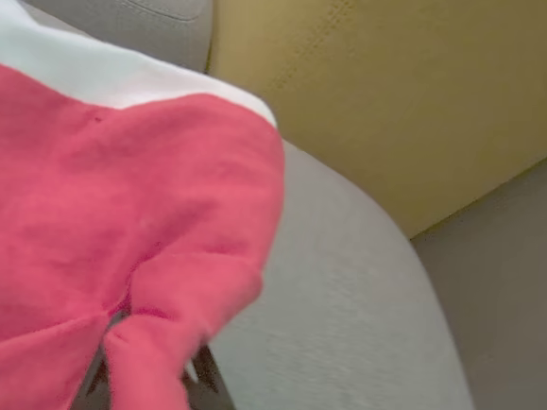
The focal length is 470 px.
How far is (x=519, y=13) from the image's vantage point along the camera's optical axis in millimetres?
411

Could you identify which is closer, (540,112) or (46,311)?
(46,311)

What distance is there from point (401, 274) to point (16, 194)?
303 mm

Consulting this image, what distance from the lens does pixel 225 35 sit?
0.496m

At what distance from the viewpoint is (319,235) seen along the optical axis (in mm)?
313

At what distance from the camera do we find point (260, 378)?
0.196 m

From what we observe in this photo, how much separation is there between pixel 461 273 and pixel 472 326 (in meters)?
0.059

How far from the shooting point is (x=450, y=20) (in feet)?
1.335

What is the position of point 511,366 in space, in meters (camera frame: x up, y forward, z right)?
(-0.160, 0.509, 0.230)

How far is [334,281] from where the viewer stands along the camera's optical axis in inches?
11.27

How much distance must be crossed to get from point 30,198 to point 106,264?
3.2cm

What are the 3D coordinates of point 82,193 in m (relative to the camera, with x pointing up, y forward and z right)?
(0.005, 0.141, -0.059)

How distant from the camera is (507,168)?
21.07 inches

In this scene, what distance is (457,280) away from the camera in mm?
572

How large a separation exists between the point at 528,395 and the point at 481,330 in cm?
7.6

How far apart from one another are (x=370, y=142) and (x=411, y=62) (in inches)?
2.98

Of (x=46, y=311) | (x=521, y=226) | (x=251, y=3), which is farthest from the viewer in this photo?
(x=521, y=226)

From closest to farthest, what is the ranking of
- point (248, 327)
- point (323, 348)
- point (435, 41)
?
point (248, 327)
point (323, 348)
point (435, 41)

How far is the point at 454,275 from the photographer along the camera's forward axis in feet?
1.884

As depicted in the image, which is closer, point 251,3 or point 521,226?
point 251,3

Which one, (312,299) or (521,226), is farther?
(521,226)

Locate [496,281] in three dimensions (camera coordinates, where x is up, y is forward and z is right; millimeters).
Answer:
(-82, 545, 224)

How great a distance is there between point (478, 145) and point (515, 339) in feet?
0.631
